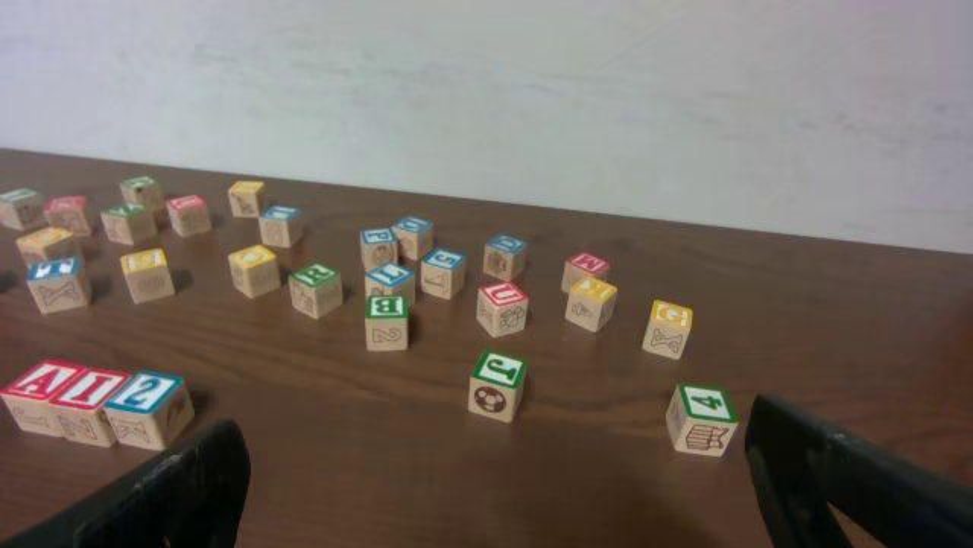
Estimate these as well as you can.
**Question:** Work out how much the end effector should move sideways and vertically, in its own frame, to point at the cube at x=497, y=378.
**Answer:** right by 0.9 centimetres; down by 11.9 centimetres

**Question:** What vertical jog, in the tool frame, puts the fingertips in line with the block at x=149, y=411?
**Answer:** down by 10.9 centimetres

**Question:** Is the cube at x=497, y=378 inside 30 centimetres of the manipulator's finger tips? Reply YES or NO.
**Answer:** YES

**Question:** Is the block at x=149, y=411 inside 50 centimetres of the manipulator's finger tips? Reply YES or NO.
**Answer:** YES

